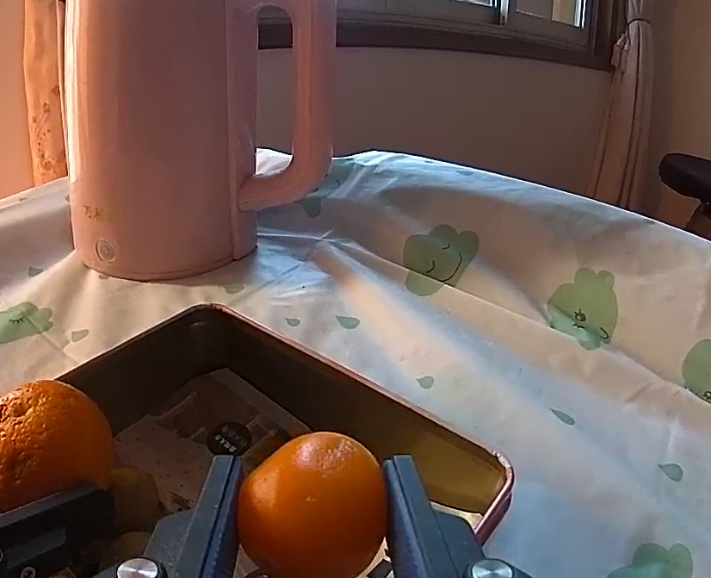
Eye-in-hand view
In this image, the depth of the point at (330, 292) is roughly 12.5 in.
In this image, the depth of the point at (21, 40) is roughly 28.5 in.
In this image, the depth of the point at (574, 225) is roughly 12.3 in.
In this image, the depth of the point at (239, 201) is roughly 13.3 in.
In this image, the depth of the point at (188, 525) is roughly 3.4 in.
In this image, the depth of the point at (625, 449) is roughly 8.4 in.
